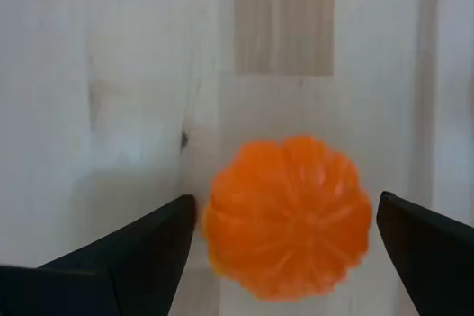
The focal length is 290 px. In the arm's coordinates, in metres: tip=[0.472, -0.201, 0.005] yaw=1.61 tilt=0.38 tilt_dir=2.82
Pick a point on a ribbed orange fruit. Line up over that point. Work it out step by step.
Ribbed orange fruit: pixel (286, 216)
Where the gripper would land: (283, 207)
Offset right in the picture ≈ -0.004 m
Offset up in the picture ≈ 0.001 m
Picture right, in the arm's axes = (cos(yaw), sin(yaw)) = (cos(1.61), sin(1.61)) = (-0.039, 0.999)
Picture up, in the arm's axes = (-sin(yaw), cos(yaw)) = (-0.999, -0.039)
Move = offset right × picture right + offset up × picture up = -0.004 × (-0.039, 0.999) + 0.001 × (-0.999, -0.039) = (-0.001, -0.004) m
Goal = tip + move = (0.472, -0.201) + (-0.001, -0.004) = (0.471, -0.205) m
Distance to move = √((-0.001)² + (-0.004)²) = 0.004 m
Lined up before moving (within 0.02 m)? 0.004 < 0.02, so yes
